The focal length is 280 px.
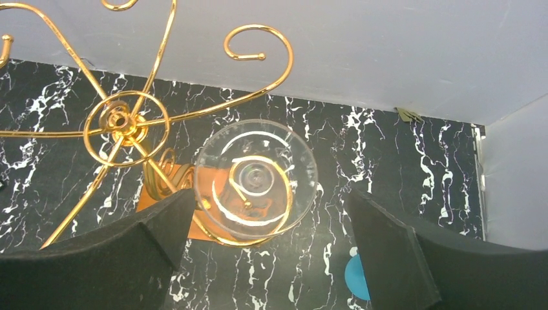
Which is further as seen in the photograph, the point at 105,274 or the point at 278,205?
the point at 278,205

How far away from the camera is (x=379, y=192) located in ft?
1.72

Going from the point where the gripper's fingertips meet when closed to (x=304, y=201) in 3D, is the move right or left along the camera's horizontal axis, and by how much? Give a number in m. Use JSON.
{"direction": "right", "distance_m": 0.024}

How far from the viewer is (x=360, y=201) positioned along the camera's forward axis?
5.09 inches

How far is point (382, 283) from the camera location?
103 mm

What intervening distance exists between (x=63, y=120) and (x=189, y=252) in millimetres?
347

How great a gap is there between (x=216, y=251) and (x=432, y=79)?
1.550 feet

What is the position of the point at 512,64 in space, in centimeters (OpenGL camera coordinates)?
(36.4, 14.2, -42.3)

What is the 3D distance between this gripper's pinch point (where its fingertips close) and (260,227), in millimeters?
20

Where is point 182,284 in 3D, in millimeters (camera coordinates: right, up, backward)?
(-149, -206, -452)

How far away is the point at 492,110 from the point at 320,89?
13.15 inches

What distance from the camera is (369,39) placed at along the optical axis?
1.356ft

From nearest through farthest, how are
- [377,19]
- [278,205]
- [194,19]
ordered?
[278,205] → [377,19] → [194,19]

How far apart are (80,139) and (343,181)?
19.40 inches

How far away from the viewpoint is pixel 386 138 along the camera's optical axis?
55.8cm

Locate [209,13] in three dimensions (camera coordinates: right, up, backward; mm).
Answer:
(-93, 206, -398)

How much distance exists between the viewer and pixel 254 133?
16.5 cm

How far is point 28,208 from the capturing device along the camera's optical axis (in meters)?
0.47

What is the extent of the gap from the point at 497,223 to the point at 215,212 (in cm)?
59.8

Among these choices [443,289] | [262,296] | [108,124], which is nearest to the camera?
[443,289]

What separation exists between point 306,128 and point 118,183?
0.36 meters

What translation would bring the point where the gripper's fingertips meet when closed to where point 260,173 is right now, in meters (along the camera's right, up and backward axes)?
(0.000, 0.009, -0.012)

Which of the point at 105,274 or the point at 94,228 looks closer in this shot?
the point at 105,274

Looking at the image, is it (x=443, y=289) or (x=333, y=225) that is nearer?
(x=443, y=289)

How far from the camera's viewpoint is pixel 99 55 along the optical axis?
51.6cm

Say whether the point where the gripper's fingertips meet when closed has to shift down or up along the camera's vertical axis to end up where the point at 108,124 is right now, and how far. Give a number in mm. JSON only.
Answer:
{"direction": "up", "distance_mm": 39}

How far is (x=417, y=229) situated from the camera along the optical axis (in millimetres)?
87
